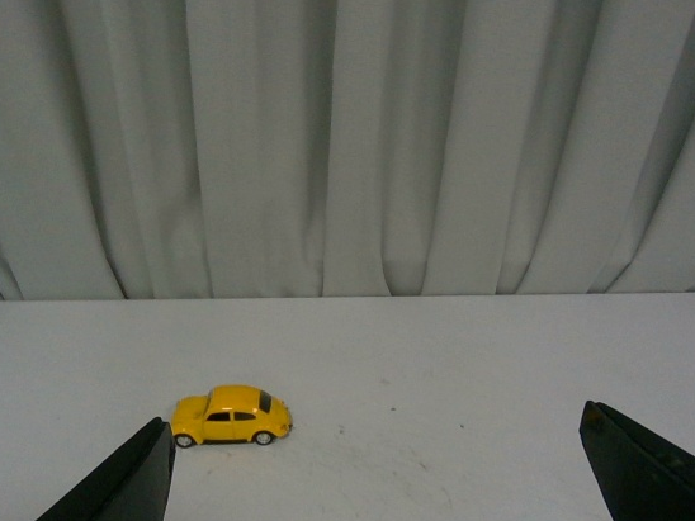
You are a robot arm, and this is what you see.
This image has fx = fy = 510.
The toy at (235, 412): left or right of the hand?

Hmm, left.

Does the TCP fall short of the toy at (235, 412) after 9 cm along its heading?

yes

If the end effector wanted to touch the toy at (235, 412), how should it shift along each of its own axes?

It's 7.0 cm left, 19.7 cm down and 22.2 cm forward.

